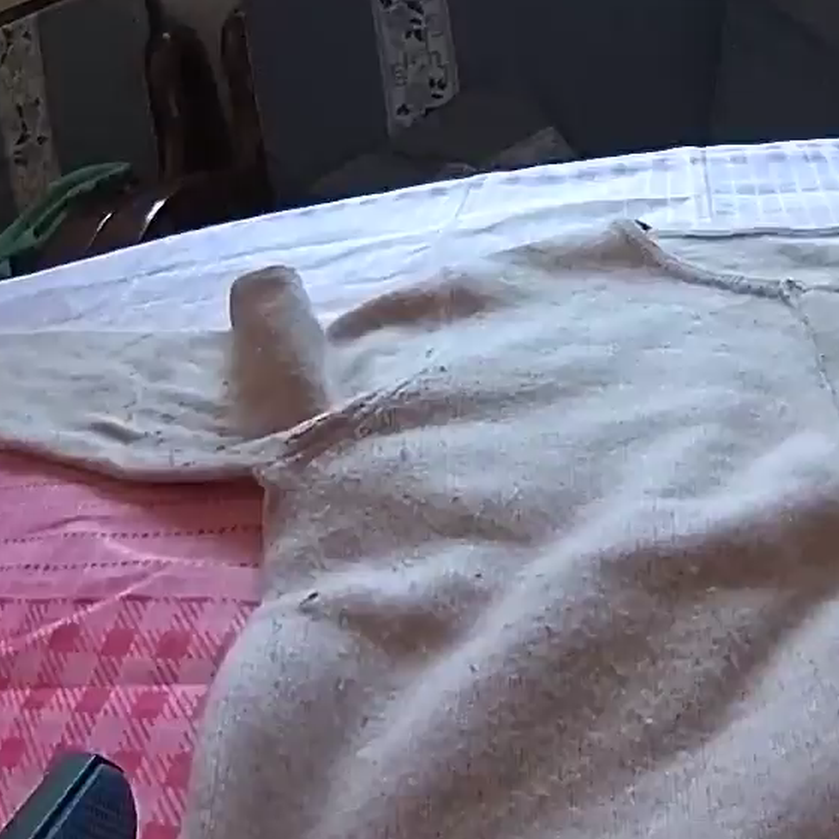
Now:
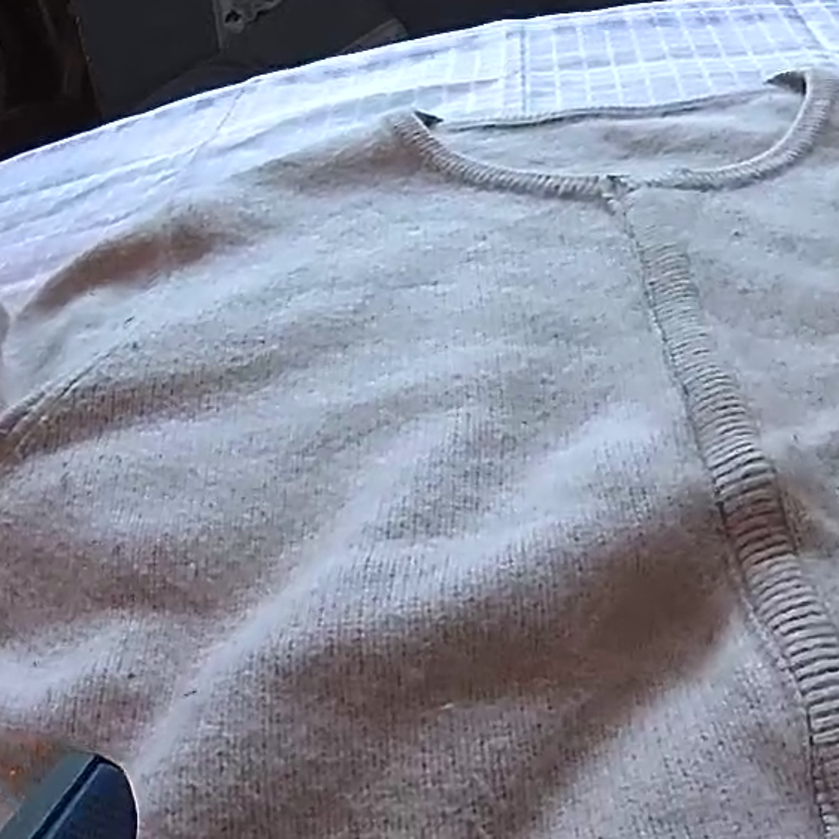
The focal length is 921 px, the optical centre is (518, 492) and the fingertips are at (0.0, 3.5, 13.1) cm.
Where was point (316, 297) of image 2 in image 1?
[578, 349]
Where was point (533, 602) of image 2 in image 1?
[764, 532]
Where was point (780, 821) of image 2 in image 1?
out of view
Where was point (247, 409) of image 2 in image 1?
[537, 419]
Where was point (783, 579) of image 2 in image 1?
out of view
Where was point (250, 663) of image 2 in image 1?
[584, 559]
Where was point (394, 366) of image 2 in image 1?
[645, 399]
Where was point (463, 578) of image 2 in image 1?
[719, 517]
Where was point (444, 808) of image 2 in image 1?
[711, 647]
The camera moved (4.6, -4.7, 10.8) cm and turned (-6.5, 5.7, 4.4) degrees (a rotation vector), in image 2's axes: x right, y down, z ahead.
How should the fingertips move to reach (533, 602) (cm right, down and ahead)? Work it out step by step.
Same point in image 1: (764, 532)
Lens distortion: small
With the camera's turn undone = (764, 532) rotated by (6.5, -5.7, -4.4) degrees = (667, 412)
Disparity in y = 412 - 602 = -190 px
Pixels from centre = 412 - 492 = -80 px
Depth = (focal length * move down - pixels from centre * move ahead) / disparity = (921 * (-4.7) - (-80) * 10.8) / (-190) = (-4328.7 - (-864)) / (-190) = -3464.7 / (-190) = 18.2 cm
Right of the camera = (x - centre x) * depth / focal length = (533 - 518) * 18.2 / 921 = 0.3 cm
Down from the camera = (y - centre y) * depth / focal length = (602 - 492) * 18.2 / 921 = 2.2 cm
From the fingertips = (right, down, depth) - fingertips = (0.3, 2.2, 18.2) - (0.0, 3.5, 13.1) = (0.3, -1.3, 5.1) cm
Between the fingers? no
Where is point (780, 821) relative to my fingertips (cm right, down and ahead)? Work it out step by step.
Same point in image 1: out of view, so can't triangulate
Depth ≈ 15.0 cm
Right of the camera ≈ 4.6 cm
Down from the camera ≈ 5.8 cm
From the fingertips = (right, down, depth) - fingertips = (4.6, 5.8, 15.0) - (0.0, 3.5, 13.1) = (4.6, 2.3, 1.9) cm
Between the fingers? no
